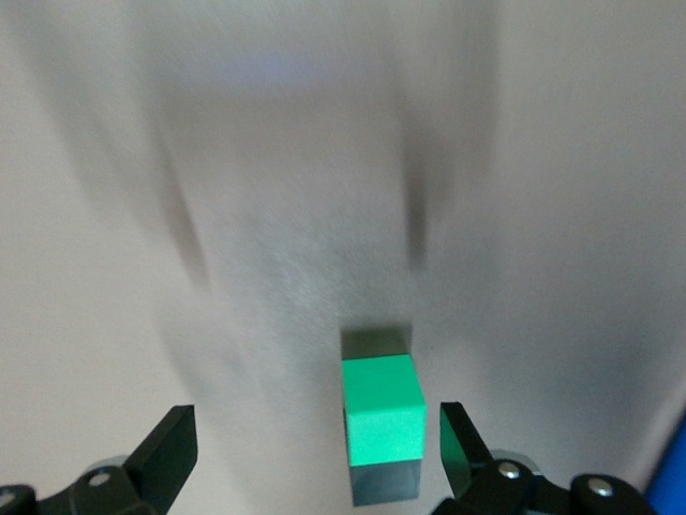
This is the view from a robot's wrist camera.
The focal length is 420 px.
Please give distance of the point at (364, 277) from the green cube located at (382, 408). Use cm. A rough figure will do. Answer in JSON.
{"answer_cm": 6}
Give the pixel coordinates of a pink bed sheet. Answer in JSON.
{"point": null}
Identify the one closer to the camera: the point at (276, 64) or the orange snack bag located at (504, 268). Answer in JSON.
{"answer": null}
